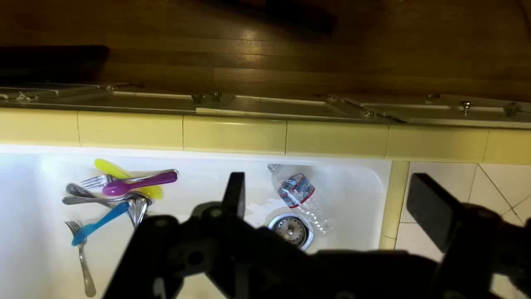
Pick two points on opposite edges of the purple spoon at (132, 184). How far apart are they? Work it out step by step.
Real size ≈ 16.2 cm
Endpoints: (102, 190), (177, 177)
Apparent size = √((177 − 102)² + (190 − 177)²) = 76 px
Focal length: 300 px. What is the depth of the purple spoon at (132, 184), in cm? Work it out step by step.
Depth = focal length × real size / apparent size = 300 × 16.2 / 76 = 63.9 cm
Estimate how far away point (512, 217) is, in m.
0.665
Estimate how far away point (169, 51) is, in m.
1.316
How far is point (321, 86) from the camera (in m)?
1.342
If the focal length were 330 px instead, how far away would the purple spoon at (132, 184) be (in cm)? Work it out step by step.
Depth = focal length × real size / apparent size = 330 × 16.2 / 76 = 70.3 cm
